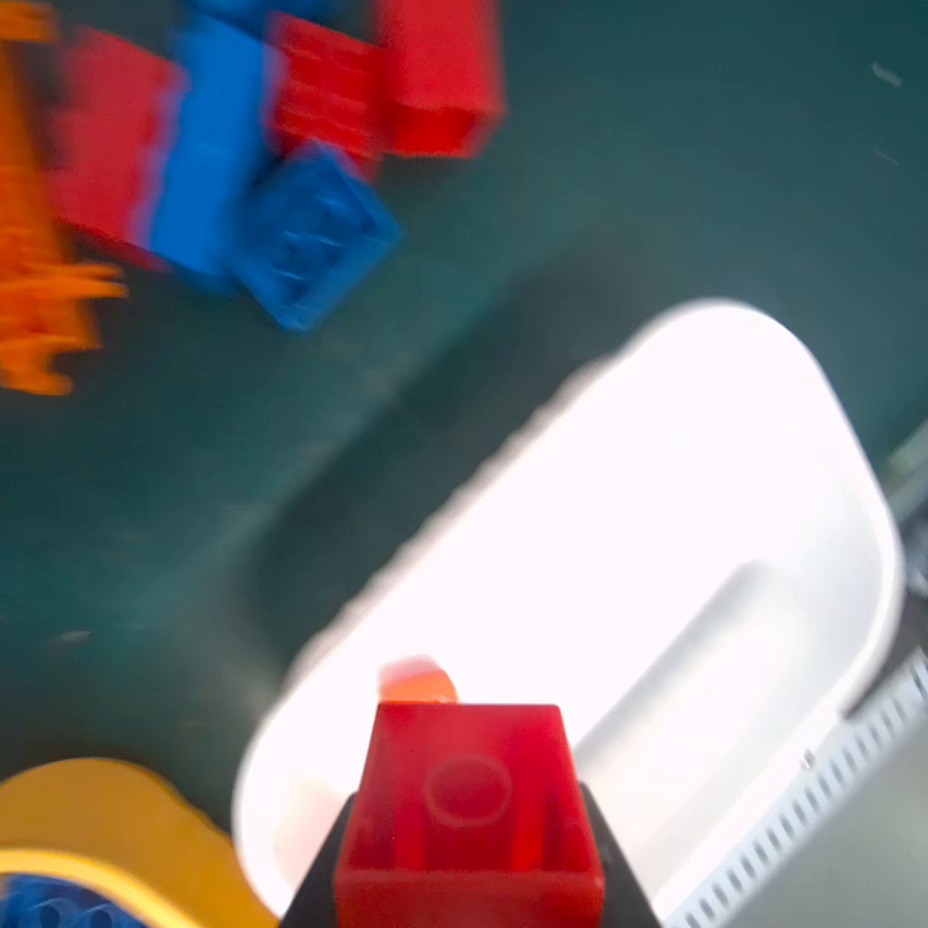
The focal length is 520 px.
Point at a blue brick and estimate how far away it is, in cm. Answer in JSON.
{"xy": [318, 223], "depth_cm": 17.1}
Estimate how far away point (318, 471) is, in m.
0.20
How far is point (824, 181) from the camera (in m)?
0.24
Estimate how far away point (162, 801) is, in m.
0.19
